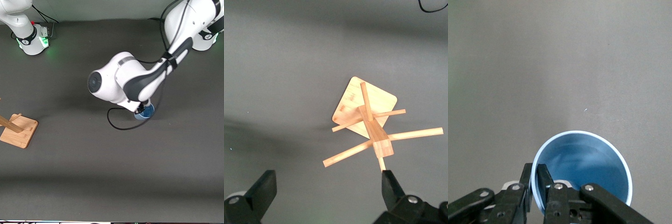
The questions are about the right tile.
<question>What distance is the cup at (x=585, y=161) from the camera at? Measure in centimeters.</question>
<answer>Approximately 19 centimeters</answer>
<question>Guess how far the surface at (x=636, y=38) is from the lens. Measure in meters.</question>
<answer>Approximately 0.46 meters</answer>
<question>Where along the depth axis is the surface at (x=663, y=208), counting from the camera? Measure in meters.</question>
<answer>Approximately 0.30 meters</answer>
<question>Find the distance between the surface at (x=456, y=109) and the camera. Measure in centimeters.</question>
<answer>Approximately 39 centimeters</answer>
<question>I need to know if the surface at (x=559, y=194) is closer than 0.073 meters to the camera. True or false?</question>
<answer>False</answer>
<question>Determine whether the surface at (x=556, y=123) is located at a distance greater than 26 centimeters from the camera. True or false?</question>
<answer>True</answer>
